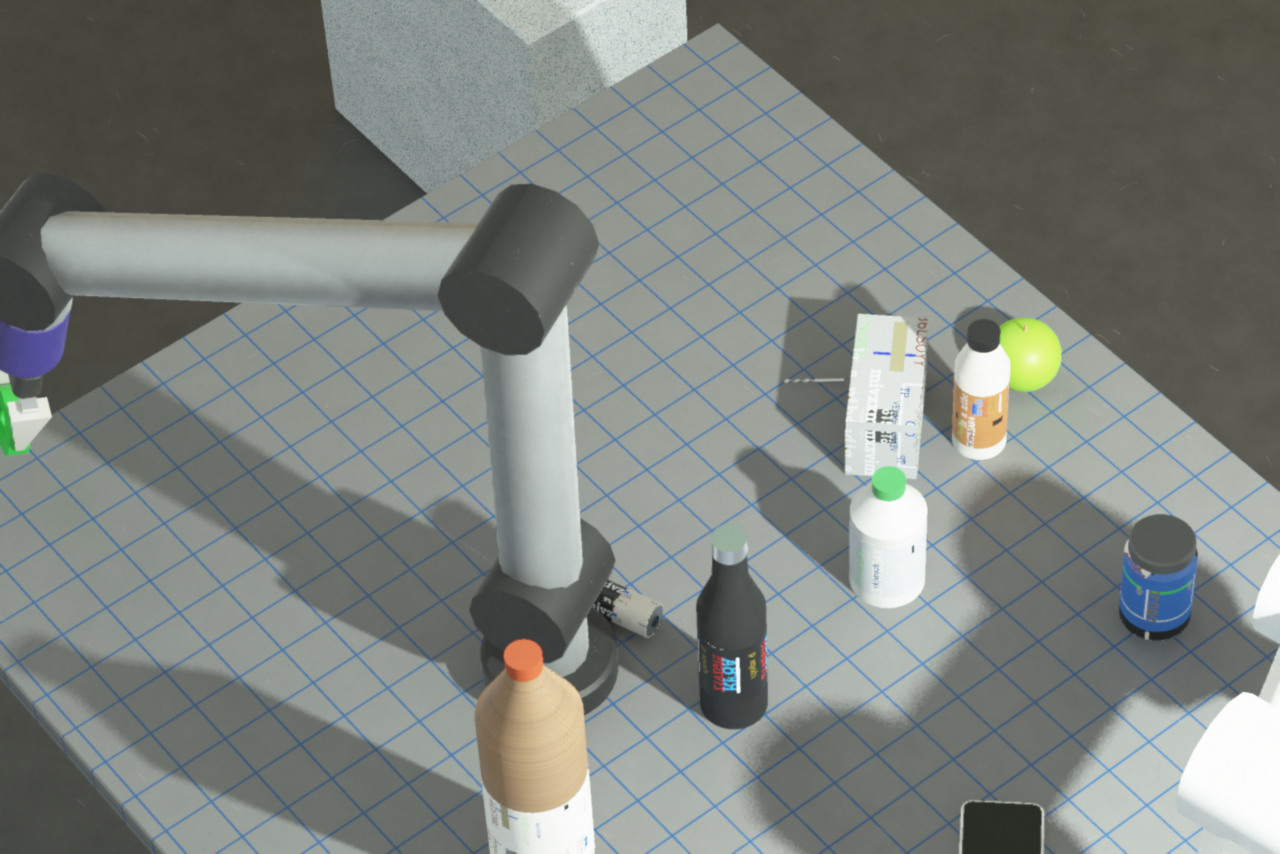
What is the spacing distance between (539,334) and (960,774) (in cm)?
62.3

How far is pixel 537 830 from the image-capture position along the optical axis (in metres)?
3.15

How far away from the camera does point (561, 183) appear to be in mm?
3803

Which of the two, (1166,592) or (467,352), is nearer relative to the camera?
(1166,592)

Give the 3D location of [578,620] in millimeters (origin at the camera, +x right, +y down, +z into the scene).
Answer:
(-53, 165, 3294)

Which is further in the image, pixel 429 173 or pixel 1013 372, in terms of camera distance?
pixel 429 173

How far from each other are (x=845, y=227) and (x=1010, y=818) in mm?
711

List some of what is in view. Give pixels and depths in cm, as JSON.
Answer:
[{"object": "battery", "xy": [629, 609], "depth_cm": 342.1}, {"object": "bottle", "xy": [533, 759], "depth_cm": 307.6}]

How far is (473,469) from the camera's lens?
140.60 inches

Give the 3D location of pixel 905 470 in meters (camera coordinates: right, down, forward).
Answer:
(0.243, 0.040, 3.536)

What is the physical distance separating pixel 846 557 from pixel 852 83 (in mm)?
1656

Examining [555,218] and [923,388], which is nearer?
[555,218]

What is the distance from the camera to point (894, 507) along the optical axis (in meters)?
3.37

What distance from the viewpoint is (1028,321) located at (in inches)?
141.01

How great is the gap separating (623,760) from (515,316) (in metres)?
0.54

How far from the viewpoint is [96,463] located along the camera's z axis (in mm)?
3592

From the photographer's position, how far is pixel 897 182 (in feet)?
12.43

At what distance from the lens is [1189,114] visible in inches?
196.16
